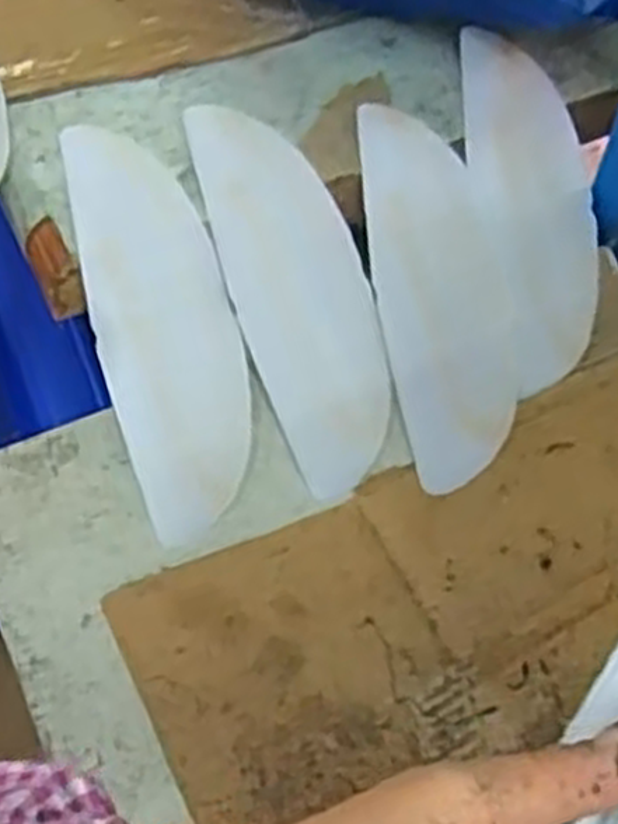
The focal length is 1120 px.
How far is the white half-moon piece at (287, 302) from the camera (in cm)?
56.6
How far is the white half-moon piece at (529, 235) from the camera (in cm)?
60.4
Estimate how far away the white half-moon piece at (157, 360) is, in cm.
55.3
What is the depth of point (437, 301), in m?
0.568
